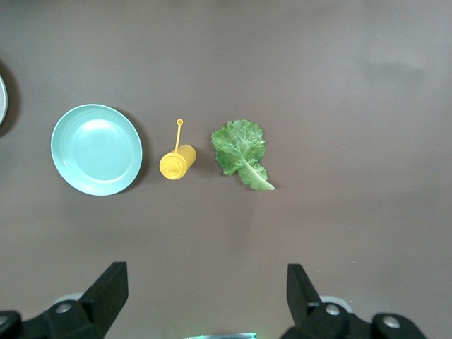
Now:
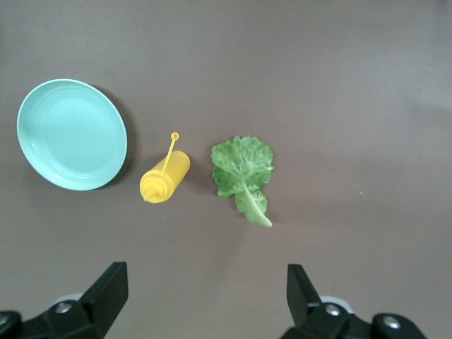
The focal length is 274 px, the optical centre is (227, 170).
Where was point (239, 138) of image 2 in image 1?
[231, 123]
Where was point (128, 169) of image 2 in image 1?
[145, 169]
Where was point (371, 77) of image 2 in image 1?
[325, 50]
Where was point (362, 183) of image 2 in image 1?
[342, 139]
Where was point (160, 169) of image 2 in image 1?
[173, 152]
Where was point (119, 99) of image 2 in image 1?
[128, 113]
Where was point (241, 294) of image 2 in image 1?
[263, 260]
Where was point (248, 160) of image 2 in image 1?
[242, 139]
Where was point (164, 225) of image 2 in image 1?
[185, 212]
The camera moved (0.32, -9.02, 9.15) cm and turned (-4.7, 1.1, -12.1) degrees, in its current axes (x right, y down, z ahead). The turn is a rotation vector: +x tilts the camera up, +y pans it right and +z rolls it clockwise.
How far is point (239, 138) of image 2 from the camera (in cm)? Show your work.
Match in image 1: (231, 123)
Lens distortion: small
Corrected for the turn = (231, 123) rotated by (4.7, -1.1, 12.1) degrees = (238, 101)
Shift in y = 101 - 138 = -37 px
Pixels from centre = 101 - 170 = -69 px
Depth = (focal length * move down - pixels from centre * move ahead) / shift = (274 * (-9.02) - (-69) * 9.15) / (-37) = (-2471.48 - (-631.35)) / (-37) = -1840.13 / (-37) = 49.7 cm
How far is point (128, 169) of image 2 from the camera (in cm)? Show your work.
Match in image 1: (145, 169)
Lens distortion: small
Corrected for the turn = (145, 169) rotated by (4.7, -1.1, 12.1) degrees = (143, 129)
Shift in y = 129 - 169 = -40 px
Pixels from centre = 129 - 170 = -41 px
Depth = (focal length * move down - pixels from centre * move ahead) / shift = (274 * (-9.02) - (-41) * 9.15) / (-40) = (-2471.48 - (-375.15)) / (-40) = -2096.33 / (-40) = 52.4 cm
